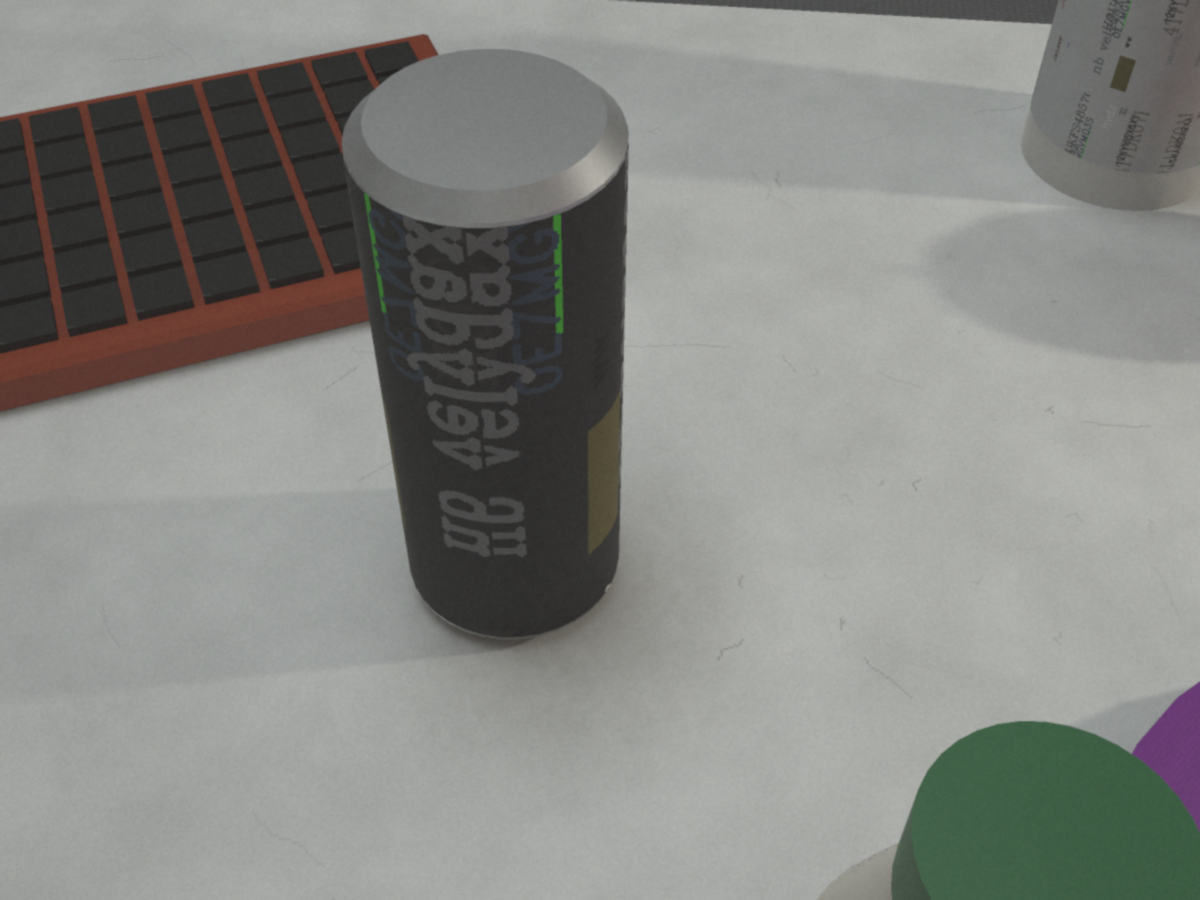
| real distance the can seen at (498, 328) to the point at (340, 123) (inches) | 8.8 |
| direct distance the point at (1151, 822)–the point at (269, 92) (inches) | 15.6 |
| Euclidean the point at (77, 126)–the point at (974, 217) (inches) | 11.6 |
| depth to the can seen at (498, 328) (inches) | 10.0 |
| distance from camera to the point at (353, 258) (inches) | 15.9 |
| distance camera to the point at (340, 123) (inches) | 17.7 |
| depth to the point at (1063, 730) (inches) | 5.9 |
